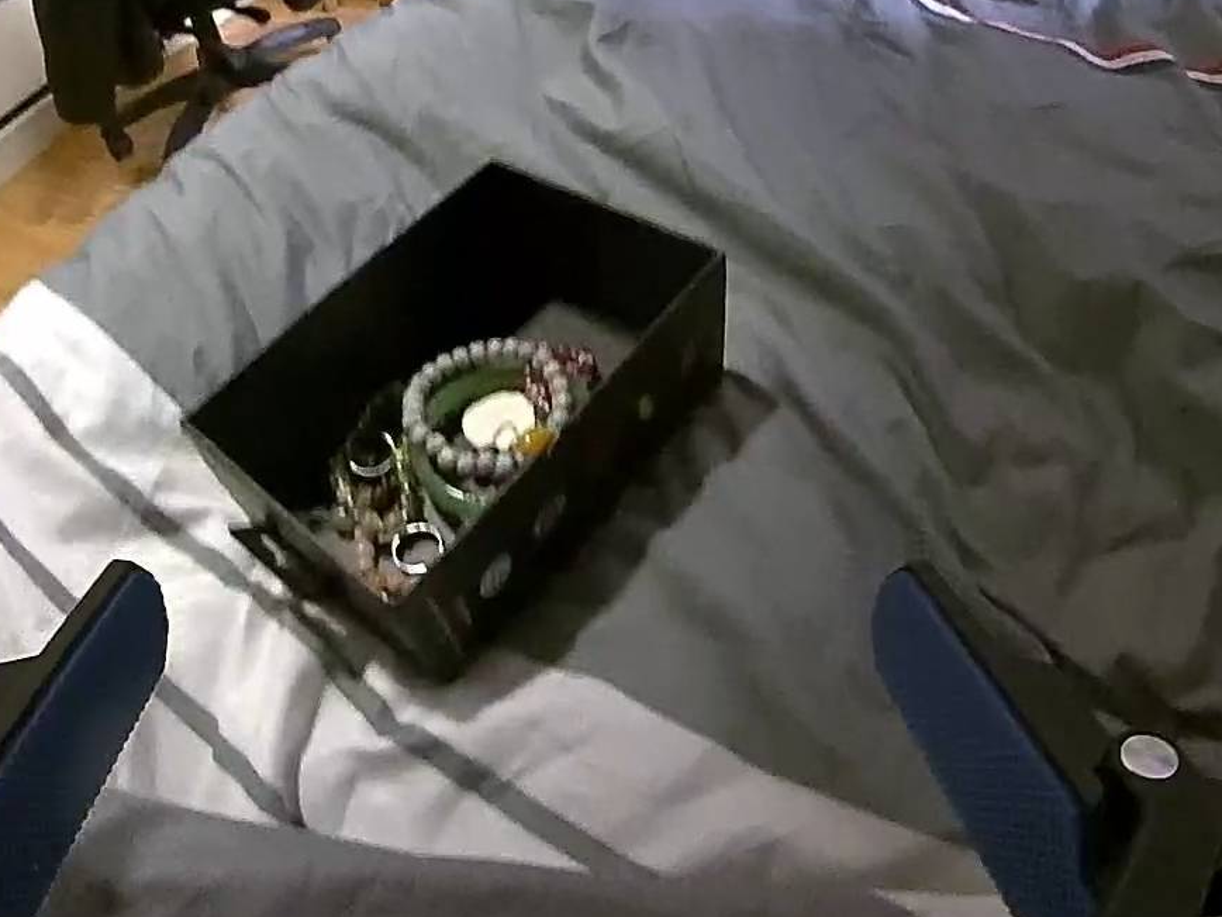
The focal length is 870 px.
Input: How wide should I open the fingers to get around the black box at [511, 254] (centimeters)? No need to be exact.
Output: 13
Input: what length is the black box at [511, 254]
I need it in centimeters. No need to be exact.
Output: 19
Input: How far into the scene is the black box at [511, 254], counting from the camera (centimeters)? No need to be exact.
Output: 39
